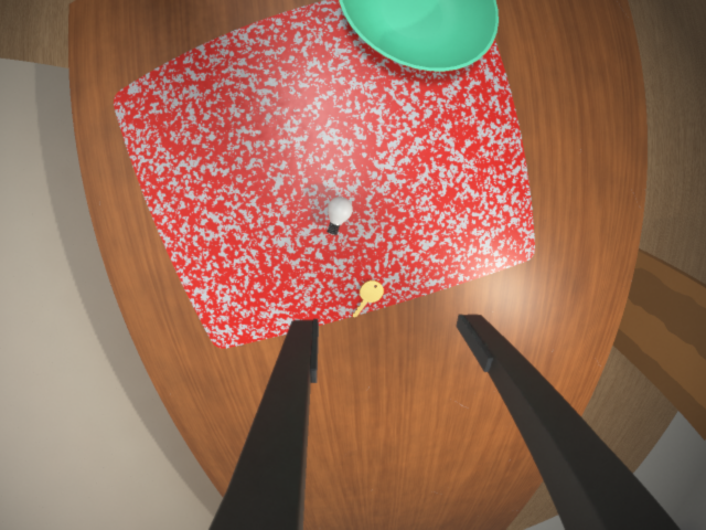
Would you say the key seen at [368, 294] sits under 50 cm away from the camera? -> yep
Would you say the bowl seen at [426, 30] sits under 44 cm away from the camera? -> yep
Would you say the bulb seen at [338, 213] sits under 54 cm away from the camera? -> yep
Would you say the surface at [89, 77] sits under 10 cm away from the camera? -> nope
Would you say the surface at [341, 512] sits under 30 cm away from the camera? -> nope
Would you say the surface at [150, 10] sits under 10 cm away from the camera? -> nope
